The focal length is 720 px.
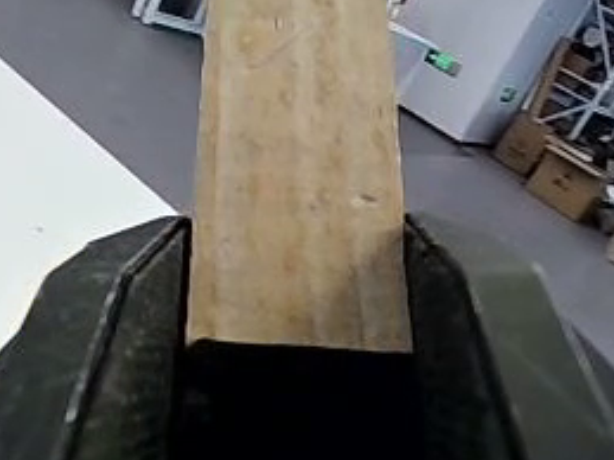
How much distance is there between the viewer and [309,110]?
10.1 cm

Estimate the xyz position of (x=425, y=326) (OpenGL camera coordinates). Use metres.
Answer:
(0.013, -0.011, -0.082)

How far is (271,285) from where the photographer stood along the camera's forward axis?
3.47 inches

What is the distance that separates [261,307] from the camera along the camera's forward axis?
0.285ft

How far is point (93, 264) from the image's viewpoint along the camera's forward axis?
0.251ft

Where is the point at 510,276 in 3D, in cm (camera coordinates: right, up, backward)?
(2.0, -0.5, -7.2)

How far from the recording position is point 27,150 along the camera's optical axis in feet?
1.832

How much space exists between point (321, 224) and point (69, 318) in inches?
1.39

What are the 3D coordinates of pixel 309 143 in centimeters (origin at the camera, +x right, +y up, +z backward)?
(0.0, 1.2, -9.8)

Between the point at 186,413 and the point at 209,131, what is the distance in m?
0.037

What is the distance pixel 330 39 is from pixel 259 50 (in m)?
0.011

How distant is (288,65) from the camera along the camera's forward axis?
0.104 meters

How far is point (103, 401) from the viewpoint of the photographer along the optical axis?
6.3 centimetres

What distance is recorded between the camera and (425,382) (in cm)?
8.2

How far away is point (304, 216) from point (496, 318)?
3.3 cm

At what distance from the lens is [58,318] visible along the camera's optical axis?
6.8cm
